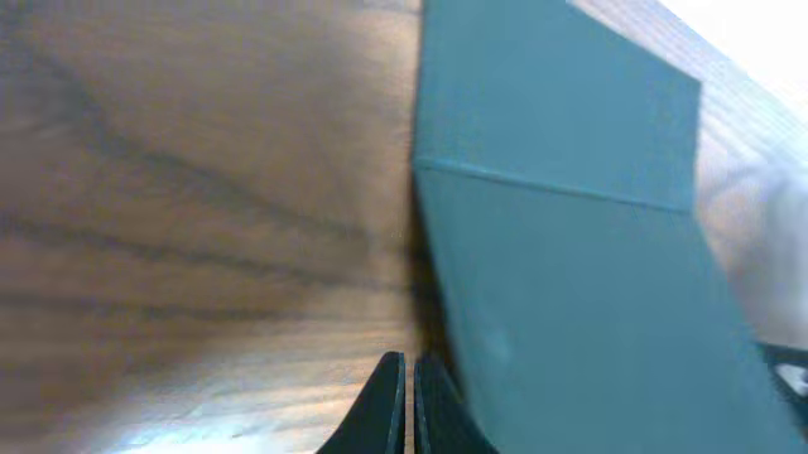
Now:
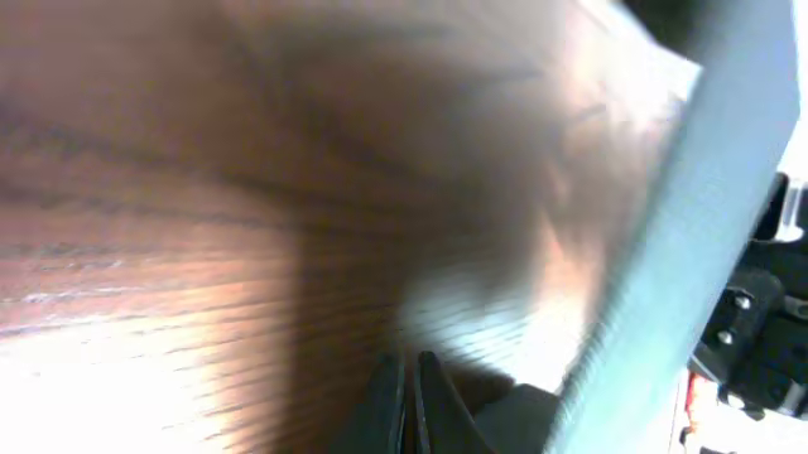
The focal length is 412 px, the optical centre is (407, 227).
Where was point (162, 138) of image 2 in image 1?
[355, 211]
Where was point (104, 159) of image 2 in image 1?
[310, 231]
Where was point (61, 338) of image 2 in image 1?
[260, 398]
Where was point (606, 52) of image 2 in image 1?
[757, 111]
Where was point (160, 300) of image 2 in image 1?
[340, 367]
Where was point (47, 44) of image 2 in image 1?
[282, 133]
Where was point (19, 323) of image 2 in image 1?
[233, 381]
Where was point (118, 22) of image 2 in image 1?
[332, 110]
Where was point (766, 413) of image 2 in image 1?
out of view
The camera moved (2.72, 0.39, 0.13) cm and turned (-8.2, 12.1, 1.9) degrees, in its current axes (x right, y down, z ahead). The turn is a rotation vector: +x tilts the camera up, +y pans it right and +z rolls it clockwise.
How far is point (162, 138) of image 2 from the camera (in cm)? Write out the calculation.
Same point in image 1: (355, 211)
Lens distortion: small
Without the rotation = (355, 211) rotated by (8.2, -12.1, -1.9) degrees = (259, 152)
Disparity in x = 259 - 162 = 97 px
Pixels from centre = 259 - 407 = -148 px
Depth = (focal length * move right - pixels from centre * move ahead) / disparity = (412 * 2.72 - (-148) * 0.13) / 97 = (1120.64 - (-19.24)) / 97 = 1139.88 / 97 = 11.8 cm
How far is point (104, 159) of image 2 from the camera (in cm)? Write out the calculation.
Same point in image 1: (310, 231)
Lens distortion: small
Without the rotation = (310, 231) rotated by (8.2, -12.1, -1.9) degrees = (210, 175)
Disparity in x = 210 - 104 = 106 px
Pixels from centre = 210 - 407 = -197 px
Depth = (focal length * move right - pixels from centre * move ahead) / disparity = (412 * 2.72 - (-197) * 0.13) / 106 = (1120.64 - (-25.61)) / 106 = 1146.25 / 106 = 10.8 cm
